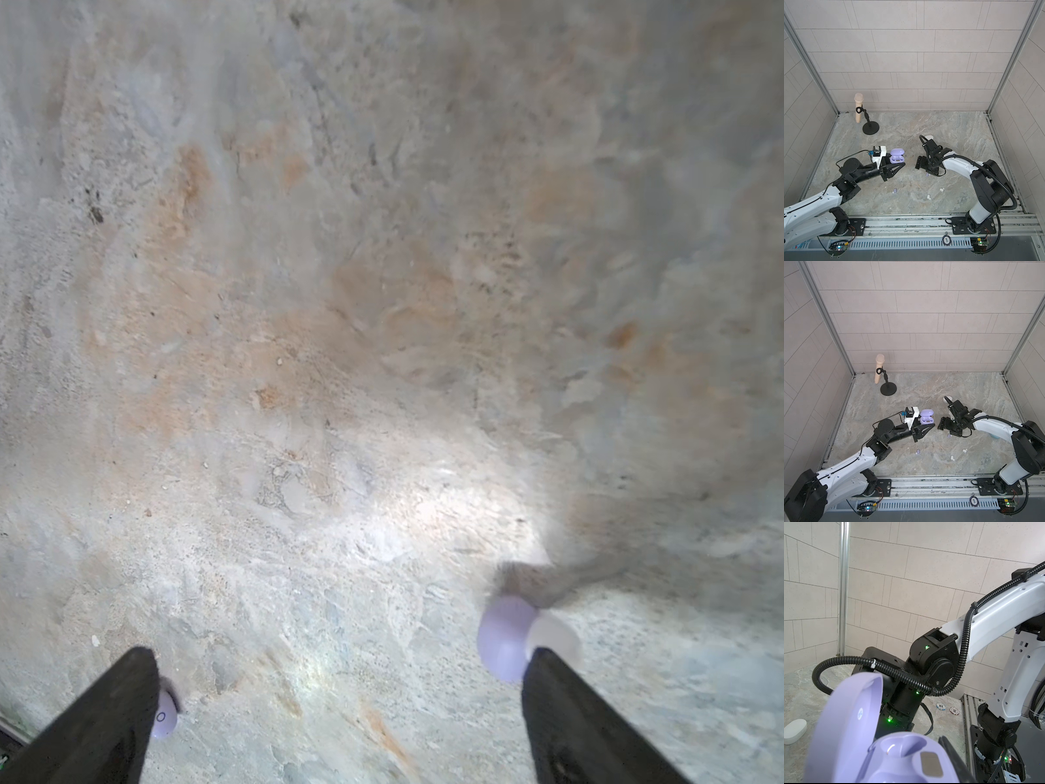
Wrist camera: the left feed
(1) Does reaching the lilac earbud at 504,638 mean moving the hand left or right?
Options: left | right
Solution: right
